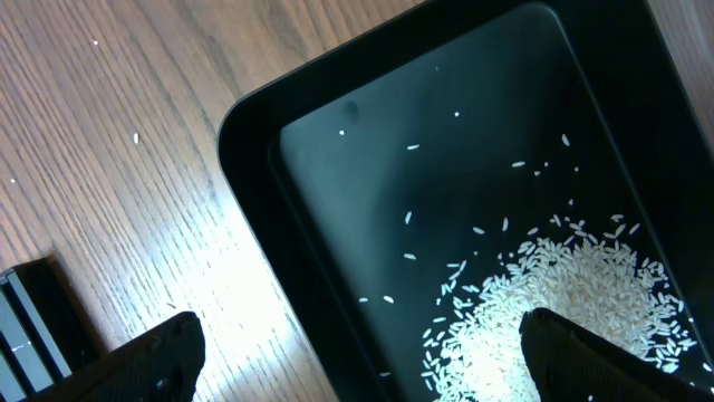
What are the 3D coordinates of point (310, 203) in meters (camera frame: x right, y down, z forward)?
(-0.027, 0.001, 0.197)

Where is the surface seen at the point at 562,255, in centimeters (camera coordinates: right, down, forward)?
(10.7, 2.8, 18.9)

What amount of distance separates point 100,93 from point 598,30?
0.26m

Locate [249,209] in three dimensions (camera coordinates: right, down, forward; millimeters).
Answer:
(-50, 3, 163)

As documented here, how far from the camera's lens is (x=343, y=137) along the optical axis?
0.19 meters

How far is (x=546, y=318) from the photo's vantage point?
0.274 feet

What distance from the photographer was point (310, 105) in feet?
0.61

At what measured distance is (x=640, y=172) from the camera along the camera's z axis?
7.03 inches

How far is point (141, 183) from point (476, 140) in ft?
0.61

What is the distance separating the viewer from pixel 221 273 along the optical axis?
20.7 centimetres

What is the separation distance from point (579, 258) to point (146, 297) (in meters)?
0.24

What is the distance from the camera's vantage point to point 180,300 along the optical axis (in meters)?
0.21

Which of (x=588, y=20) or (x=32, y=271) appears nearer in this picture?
(x=588, y=20)

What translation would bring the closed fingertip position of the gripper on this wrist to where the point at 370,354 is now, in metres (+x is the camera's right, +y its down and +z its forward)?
(0.007, 0.052, 0.108)

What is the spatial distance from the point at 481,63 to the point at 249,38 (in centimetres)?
12.2

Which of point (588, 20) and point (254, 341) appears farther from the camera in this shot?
point (254, 341)

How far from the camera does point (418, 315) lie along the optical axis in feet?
0.65

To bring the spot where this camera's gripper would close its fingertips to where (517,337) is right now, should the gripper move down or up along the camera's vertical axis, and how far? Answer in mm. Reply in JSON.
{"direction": "down", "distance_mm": 40}

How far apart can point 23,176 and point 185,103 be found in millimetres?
109

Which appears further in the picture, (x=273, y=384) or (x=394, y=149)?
(x=273, y=384)

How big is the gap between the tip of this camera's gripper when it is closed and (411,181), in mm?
110

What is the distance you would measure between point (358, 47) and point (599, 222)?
15.0cm

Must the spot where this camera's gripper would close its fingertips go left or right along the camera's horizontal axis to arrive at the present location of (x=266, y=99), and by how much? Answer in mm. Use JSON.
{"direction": "left", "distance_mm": 41}

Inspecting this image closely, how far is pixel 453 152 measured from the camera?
0.19 metres

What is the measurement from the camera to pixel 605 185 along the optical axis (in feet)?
0.60
